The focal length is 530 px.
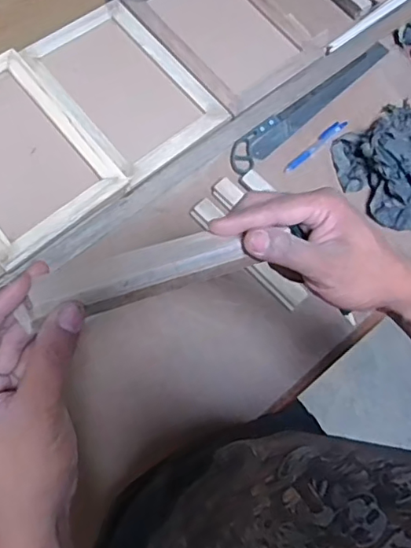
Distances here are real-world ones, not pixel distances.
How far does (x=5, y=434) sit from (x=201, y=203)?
20.71 inches

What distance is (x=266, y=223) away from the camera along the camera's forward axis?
38.3 cm

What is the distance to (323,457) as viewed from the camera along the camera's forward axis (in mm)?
381

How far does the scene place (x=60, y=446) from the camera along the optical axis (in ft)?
0.98

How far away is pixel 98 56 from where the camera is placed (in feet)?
2.70

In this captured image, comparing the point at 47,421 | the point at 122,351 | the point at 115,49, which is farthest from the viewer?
the point at 115,49

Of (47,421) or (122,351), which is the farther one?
(122,351)

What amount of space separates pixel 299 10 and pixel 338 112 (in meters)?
0.21

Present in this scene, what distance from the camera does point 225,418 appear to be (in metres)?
0.71

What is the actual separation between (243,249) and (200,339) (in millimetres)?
371

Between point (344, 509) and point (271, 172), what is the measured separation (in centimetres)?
56.4

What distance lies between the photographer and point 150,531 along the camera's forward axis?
455 millimetres

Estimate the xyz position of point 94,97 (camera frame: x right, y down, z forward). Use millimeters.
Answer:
(-176, -282, 805)

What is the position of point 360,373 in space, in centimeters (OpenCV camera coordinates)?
(41.4, 25.6, 153.7)

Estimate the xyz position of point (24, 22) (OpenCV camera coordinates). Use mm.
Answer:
(-360, -502, 984)

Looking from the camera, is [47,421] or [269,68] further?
[269,68]

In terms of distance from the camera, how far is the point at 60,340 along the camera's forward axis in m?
0.30

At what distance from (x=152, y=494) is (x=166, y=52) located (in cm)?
65.4

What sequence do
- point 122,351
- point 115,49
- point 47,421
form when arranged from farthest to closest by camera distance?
point 115,49 → point 122,351 → point 47,421

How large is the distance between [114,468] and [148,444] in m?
0.05

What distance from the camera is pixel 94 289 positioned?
31.8 centimetres

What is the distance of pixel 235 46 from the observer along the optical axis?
86.1cm
